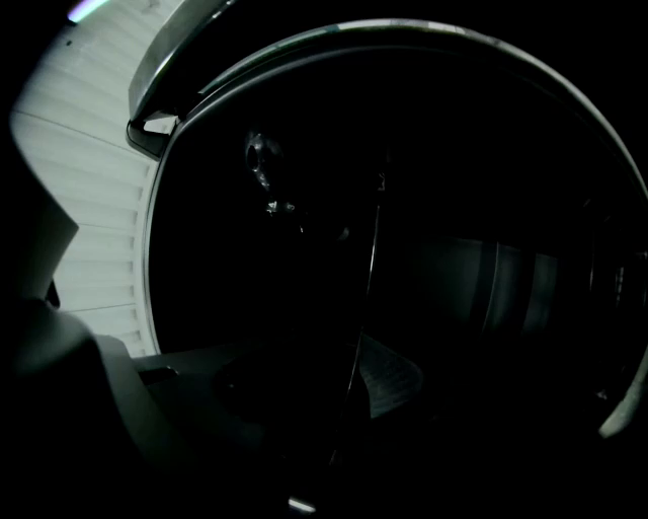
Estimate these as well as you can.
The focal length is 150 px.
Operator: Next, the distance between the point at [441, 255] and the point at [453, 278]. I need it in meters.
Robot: approximately 0.058 meters
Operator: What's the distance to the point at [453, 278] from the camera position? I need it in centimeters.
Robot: approximately 26.5 centimeters
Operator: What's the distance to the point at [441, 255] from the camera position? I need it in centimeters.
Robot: approximately 26.2 centimeters
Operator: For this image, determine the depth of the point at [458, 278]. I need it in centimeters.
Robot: approximately 26.3 centimeters
